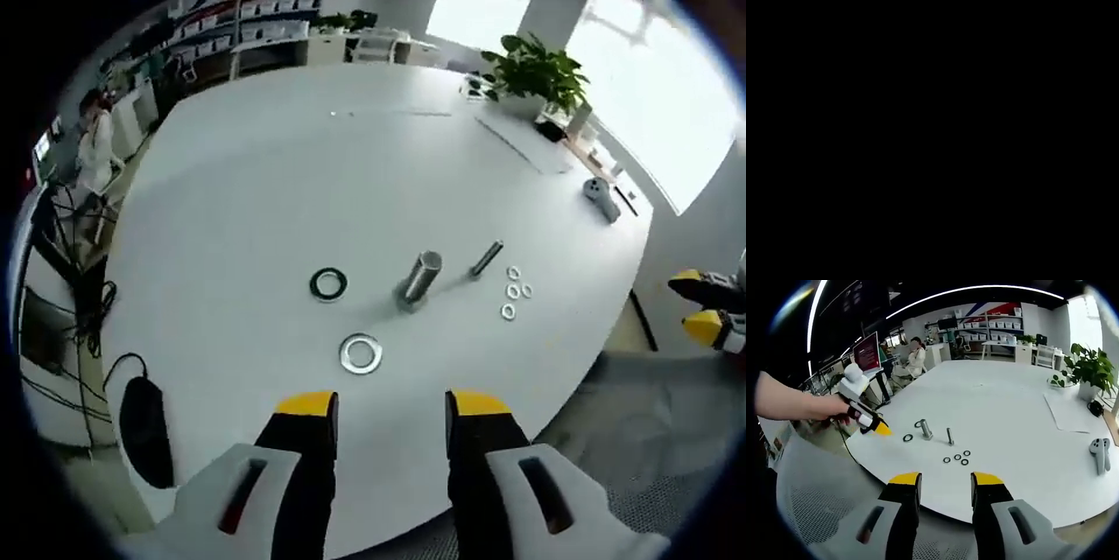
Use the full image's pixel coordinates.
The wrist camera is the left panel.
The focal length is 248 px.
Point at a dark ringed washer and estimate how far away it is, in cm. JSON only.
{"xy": [329, 284], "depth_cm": 24.6}
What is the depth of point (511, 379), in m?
0.226
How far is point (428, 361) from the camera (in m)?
0.225
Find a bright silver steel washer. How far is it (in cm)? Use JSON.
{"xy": [360, 353], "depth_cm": 21.9}
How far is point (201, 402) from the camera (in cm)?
16.6
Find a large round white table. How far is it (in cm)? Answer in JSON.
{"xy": [256, 186], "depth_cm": 29.7}
